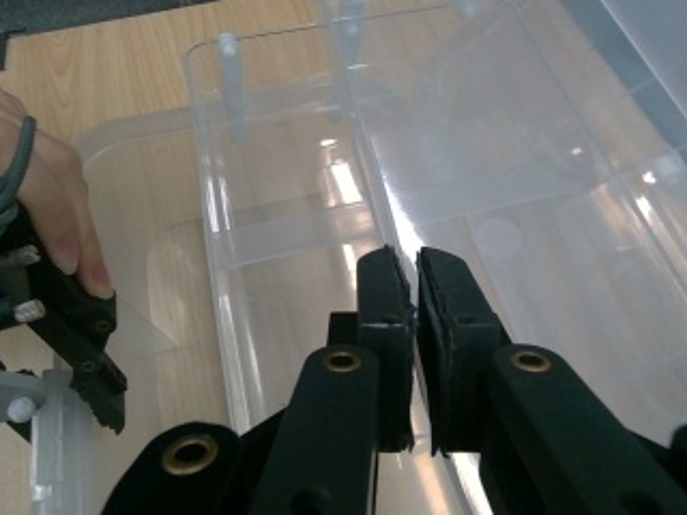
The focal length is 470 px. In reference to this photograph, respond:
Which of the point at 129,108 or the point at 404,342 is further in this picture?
the point at 129,108

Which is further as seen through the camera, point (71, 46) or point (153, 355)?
point (71, 46)

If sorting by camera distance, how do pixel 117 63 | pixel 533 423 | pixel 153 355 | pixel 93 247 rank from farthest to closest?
pixel 117 63 → pixel 153 355 → pixel 93 247 → pixel 533 423

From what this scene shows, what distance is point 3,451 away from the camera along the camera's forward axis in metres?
0.282

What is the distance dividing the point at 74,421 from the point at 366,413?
0.199 m

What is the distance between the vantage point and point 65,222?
163mm

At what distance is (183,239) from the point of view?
34.3 cm

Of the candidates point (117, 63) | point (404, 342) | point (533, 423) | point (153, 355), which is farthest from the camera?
point (117, 63)

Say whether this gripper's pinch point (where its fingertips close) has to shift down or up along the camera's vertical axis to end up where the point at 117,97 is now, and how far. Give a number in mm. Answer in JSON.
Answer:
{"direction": "up", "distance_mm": 142}

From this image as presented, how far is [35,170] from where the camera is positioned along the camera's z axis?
0.154 metres

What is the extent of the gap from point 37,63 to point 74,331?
0.353m

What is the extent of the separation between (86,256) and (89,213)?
17 millimetres

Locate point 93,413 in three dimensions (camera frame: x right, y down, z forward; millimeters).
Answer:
(-116, 73, 222)

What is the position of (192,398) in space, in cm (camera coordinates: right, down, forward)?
(-9.4, 8.8, 29.5)

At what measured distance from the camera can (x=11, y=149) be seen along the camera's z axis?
0.146 meters

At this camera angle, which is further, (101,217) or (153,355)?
(101,217)

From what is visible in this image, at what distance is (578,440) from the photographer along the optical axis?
2.07 inches

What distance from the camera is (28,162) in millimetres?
139

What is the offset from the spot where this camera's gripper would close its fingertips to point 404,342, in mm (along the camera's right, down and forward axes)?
(-4, 8, -34)

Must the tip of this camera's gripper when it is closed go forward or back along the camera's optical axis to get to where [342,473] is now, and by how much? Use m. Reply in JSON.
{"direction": "back", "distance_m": 0.061}

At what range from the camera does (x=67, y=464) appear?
20.1 cm

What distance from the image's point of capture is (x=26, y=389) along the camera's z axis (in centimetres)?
12.6

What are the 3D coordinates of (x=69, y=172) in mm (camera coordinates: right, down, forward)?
(-99, -31, 174)

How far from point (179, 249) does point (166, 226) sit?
2.2cm

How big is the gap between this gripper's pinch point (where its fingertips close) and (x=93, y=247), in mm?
127

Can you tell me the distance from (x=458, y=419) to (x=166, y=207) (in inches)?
12.40
